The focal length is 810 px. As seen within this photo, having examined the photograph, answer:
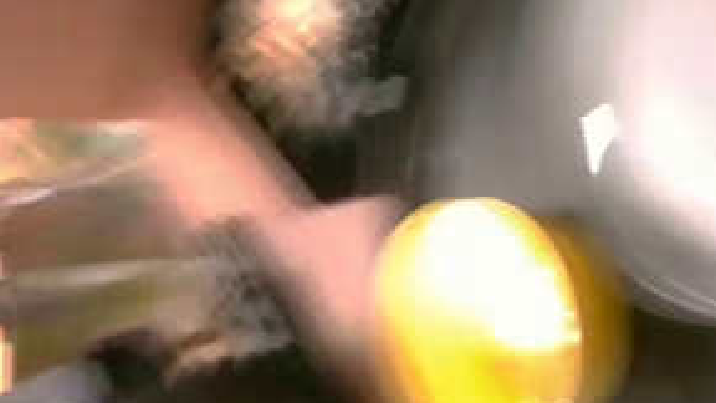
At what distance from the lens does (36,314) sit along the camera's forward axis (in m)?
2.261

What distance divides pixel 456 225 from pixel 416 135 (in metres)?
0.097

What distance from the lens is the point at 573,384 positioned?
35.8 centimetres

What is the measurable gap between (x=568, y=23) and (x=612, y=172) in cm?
7.7

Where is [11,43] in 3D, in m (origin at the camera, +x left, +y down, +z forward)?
(0.288, -0.131, 0.657)

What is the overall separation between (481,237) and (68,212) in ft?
7.288

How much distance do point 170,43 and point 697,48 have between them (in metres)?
0.508

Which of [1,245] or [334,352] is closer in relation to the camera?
[334,352]

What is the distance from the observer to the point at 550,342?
1.330 feet

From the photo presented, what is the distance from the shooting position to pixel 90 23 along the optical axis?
682mm

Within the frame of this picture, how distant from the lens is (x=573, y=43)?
38.7 centimetres

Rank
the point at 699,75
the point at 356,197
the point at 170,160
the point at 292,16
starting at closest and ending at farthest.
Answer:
the point at 699,75
the point at 356,197
the point at 292,16
the point at 170,160

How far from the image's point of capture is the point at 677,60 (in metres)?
0.340

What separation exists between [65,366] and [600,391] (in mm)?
349

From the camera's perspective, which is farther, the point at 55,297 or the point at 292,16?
the point at 55,297

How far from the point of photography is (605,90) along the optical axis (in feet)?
1.217

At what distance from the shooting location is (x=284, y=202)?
2.180 ft

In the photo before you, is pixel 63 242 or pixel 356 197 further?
pixel 63 242

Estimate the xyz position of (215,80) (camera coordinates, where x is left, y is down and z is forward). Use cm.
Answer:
(13.3, -11.2, 74.4)

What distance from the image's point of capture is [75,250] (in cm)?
238.8

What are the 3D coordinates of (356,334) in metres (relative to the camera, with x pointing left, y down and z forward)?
(0.002, 0.095, 0.575)

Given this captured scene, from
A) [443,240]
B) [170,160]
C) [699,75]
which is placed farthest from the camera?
[170,160]

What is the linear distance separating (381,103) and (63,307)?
6.647 ft
